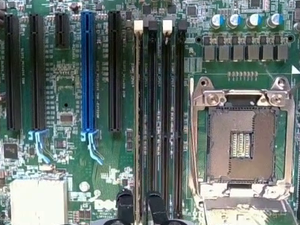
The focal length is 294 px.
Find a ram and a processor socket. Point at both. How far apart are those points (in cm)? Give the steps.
Ram: at (138, 123), depth: about 22.6 cm
Processor socket: at (241, 137), depth: about 22.2 cm
Gap in the image plane: about 7.9 cm
Depth gap = 22.6 - 22.2 = 0.4 cm
Total distance = sqrt(gap in the image plane^2 + depth gap^2) = sqrt(7.9^2 + 0.4^2) = 7.9 cm
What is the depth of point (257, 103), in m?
0.219
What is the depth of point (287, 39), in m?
0.215
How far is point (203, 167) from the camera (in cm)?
22.6
